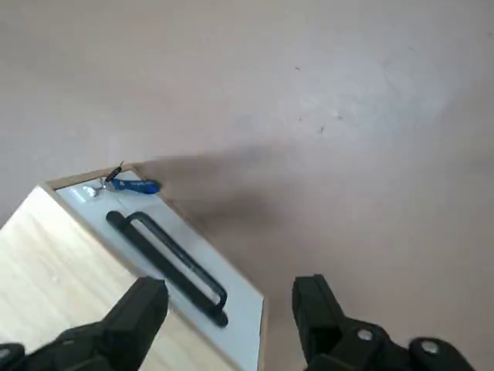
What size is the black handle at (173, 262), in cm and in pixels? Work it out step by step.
Physical span: about 16.6 cm
Edge pixels: (126, 217), (222, 309)
Apparent span = sqrt((222 - 126)^2 + (309 - 217)^2) = 133 px
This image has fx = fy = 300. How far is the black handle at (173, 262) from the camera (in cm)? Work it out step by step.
Distance from the camera = focal length * physical span / apparent span = 300 * 16.6 / 133 = 37.4 cm
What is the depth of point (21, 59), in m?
0.500
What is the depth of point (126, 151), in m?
0.513
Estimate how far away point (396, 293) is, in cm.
51.6
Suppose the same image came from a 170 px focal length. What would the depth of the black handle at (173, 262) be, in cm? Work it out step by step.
Distance from the camera = focal length * physical span / apparent span = 170 * 16.6 / 133 = 21.2 cm
